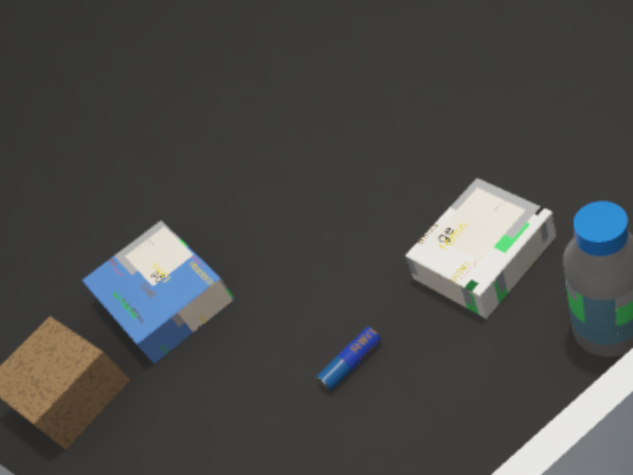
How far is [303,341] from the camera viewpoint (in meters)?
0.624

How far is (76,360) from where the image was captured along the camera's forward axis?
624 millimetres

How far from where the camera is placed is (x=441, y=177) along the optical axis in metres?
0.685

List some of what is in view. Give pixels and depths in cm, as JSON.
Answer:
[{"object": "box", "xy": [58, 382], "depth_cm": 61.6}]

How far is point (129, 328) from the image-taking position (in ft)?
2.119

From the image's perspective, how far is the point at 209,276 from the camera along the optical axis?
0.654 meters

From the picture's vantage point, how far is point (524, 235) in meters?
0.585
